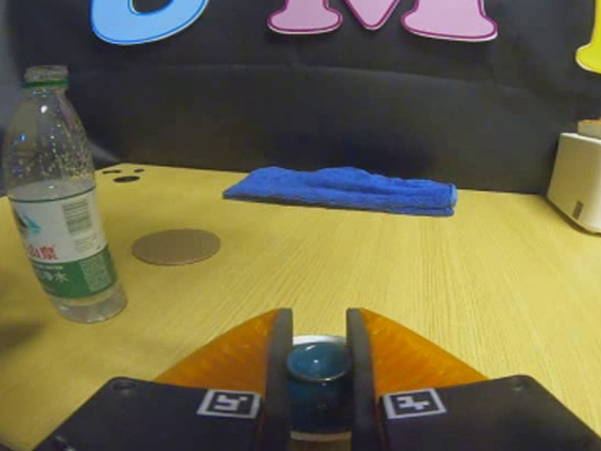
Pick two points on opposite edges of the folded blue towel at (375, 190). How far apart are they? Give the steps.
Real span: about 37.3 cm
Edges: (240, 180), (458, 197)
Apparent span = sqrt((458 - 240)^2 + (197 - 180)^2) = 219 px
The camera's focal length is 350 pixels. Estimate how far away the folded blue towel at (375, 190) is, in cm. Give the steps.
Distance from the camera = focal length * real span / apparent span = 350 * 37.3 / 219 = 59.6 cm
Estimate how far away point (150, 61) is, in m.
0.635
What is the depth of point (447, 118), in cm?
58.1
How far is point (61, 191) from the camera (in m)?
0.190
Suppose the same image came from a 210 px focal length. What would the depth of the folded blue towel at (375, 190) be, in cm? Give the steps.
Distance from the camera = focal length * real span / apparent span = 210 * 37.3 / 219 = 35.8 cm
